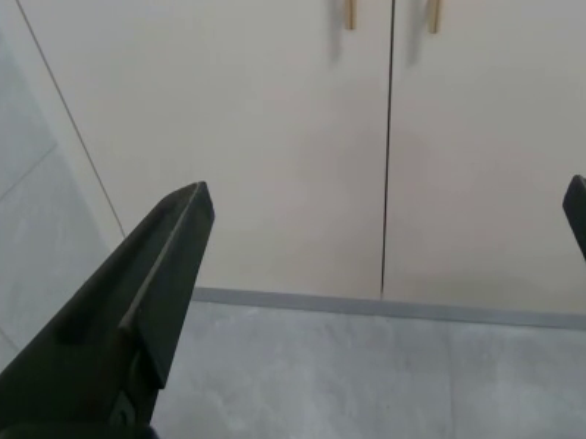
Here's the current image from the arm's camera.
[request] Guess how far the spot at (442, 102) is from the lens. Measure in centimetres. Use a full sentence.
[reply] The distance from the camera to the spot at (442, 102) is 51.8 cm.
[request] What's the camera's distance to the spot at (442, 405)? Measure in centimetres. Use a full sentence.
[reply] From where the picture was taken, the spot at (442, 405) is about 73.2 cm away.
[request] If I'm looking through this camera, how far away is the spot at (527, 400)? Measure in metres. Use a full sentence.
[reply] The spot at (527, 400) has a depth from the camera of 0.718 m.
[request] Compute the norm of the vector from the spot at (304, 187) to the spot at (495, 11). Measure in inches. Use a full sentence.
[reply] The direct distance between the spot at (304, 187) and the spot at (495, 11) works out to 12.4 in.
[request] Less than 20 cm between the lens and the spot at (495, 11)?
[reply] no
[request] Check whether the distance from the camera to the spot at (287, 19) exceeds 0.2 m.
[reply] yes
